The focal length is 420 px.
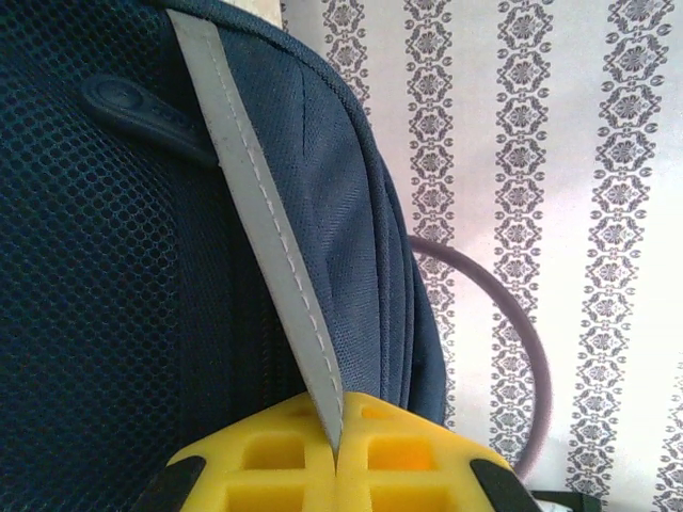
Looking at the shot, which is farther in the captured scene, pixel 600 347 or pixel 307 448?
pixel 600 347

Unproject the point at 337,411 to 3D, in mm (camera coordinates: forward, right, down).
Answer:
(73, 1, 26)

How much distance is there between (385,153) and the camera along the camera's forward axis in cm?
70.9

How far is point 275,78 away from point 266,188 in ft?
0.11

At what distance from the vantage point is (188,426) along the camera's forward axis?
9.0 centimetres

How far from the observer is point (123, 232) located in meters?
0.09

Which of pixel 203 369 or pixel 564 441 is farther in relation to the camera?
pixel 564 441

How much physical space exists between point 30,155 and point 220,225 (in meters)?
0.04

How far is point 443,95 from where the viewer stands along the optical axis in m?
0.65

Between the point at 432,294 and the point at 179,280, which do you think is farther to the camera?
the point at 432,294

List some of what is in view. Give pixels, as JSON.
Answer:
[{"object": "purple cable", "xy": [513, 308]}]

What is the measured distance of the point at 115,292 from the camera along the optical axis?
85mm

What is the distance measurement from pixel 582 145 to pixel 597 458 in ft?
1.79

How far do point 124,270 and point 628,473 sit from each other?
92.7 cm

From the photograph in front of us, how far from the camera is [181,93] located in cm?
9.3

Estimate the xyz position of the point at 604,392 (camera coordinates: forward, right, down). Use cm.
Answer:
(69.5, 45.2, 22.2)

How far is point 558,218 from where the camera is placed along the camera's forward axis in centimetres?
64.0

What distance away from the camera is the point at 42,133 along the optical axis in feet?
0.27
